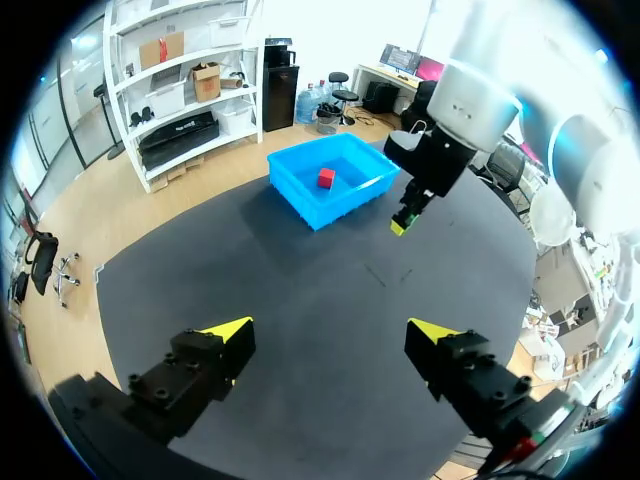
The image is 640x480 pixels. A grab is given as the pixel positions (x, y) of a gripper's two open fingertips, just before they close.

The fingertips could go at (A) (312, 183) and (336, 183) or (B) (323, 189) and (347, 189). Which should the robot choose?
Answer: A

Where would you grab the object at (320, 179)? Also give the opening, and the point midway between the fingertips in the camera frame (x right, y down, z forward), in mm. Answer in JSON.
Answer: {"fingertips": [[313, 188], [335, 178]], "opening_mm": 63, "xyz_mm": [-10, -132, 437]}

